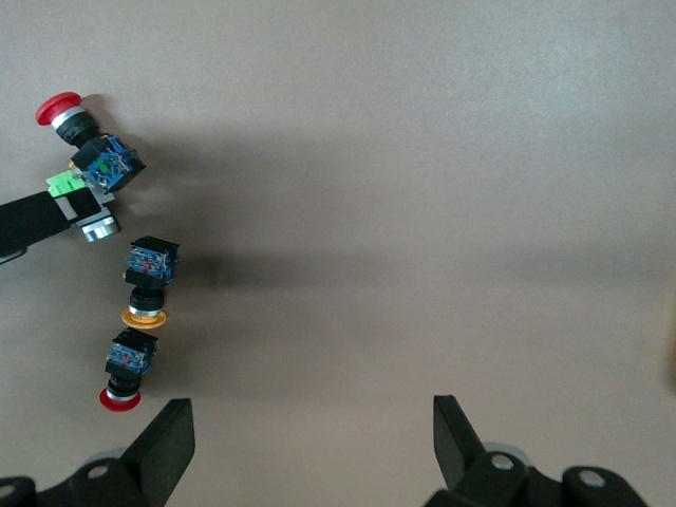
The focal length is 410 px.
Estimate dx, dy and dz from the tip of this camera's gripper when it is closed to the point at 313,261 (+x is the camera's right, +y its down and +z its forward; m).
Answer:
(-0.014, -0.054, 0.206)

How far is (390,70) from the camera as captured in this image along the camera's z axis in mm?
313

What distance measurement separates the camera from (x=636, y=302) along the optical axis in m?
0.355

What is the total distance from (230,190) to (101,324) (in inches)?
8.03

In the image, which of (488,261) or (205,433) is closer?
(488,261)

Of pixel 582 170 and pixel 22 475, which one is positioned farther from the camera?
pixel 22 475

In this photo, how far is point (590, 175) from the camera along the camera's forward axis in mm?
325

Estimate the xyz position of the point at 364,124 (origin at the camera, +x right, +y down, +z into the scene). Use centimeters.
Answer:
(2.0, -10.5, 32.8)

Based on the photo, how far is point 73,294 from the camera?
1.330 feet

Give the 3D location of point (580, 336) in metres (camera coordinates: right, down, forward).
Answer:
(0.219, 0.074, 0.370)

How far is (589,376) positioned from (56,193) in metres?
0.503

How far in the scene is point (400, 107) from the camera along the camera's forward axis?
321 millimetres

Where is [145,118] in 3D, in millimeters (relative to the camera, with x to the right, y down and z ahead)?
(-164, -115, 342)

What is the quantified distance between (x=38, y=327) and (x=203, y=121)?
28.7cm

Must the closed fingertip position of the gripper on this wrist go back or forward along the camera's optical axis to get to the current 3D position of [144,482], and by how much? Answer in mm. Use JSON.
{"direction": "back", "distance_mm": 50}

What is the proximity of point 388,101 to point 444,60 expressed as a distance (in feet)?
0.166

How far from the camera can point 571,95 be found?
0.307 m

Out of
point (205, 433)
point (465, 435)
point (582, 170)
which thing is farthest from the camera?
point (205, 433)

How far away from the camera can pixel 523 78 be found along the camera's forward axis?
30.6cm

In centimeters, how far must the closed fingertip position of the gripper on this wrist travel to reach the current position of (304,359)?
24.7

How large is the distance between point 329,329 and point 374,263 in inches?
3.14

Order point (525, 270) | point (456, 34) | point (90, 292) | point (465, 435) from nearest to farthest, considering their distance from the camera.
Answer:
point (465, 435) → point (456, 34) → point (525, 270) → point (90, 292)

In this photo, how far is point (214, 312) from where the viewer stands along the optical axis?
39.7 centimetres

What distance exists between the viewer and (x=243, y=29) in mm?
313

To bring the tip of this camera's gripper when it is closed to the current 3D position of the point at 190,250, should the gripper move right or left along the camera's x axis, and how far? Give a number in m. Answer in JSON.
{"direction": "left", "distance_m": 0.128}

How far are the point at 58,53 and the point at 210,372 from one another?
1.032ft
